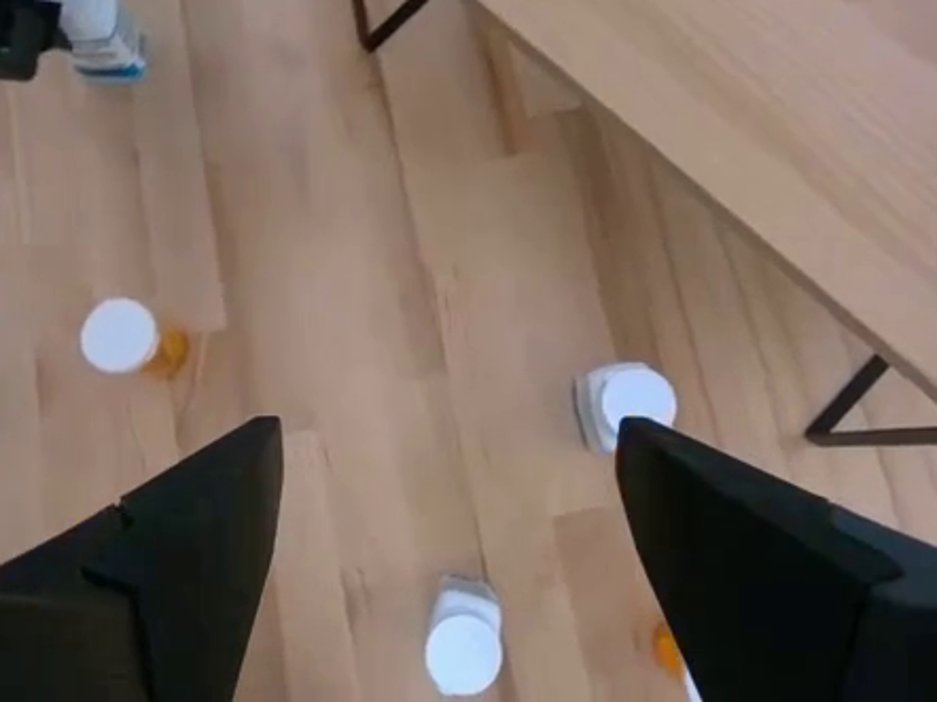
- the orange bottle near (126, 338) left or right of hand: Left.
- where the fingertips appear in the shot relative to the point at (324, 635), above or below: Above.
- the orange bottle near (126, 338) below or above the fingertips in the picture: Above.
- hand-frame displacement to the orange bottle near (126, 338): 16.7 cm to the left, 9.3 cm down and 27.7 cm forward.
